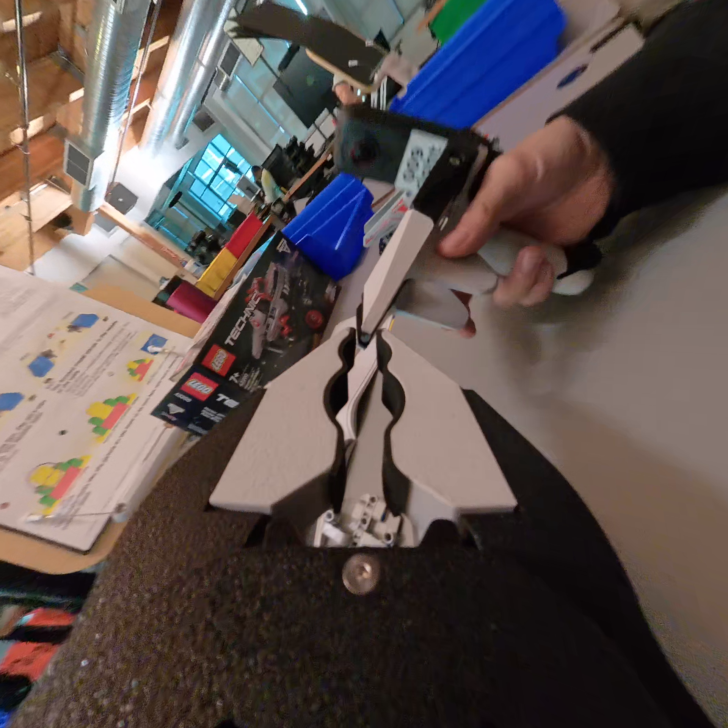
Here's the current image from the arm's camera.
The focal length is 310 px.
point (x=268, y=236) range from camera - 239 cm.
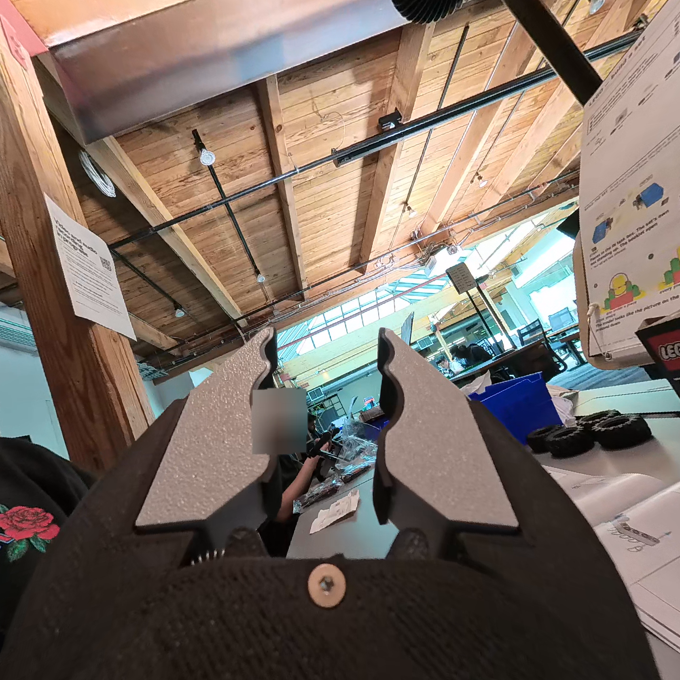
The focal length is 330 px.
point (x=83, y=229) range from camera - 113 cm.
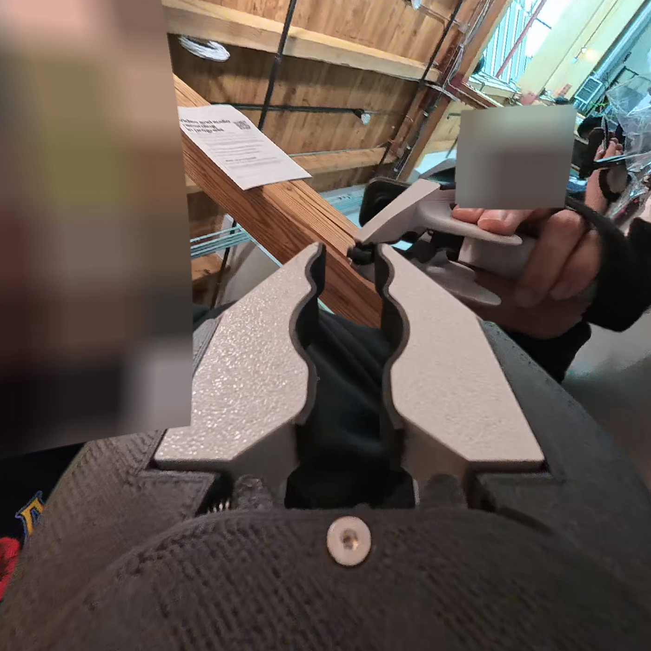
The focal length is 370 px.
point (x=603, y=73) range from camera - 414 cm.
